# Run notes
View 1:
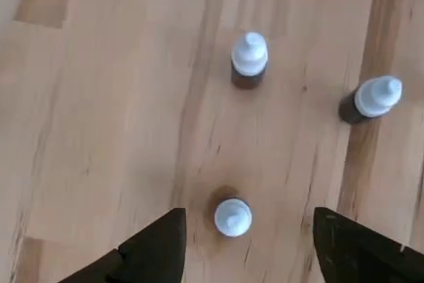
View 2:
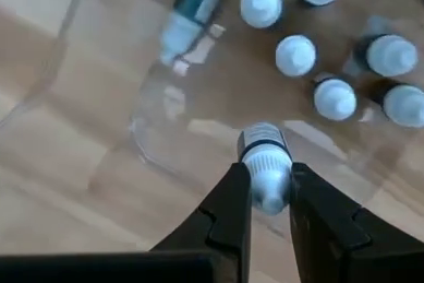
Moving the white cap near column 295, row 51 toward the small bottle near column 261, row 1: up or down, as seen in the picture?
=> up
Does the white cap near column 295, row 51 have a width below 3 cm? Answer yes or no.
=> yes
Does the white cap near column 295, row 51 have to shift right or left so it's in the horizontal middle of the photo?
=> left
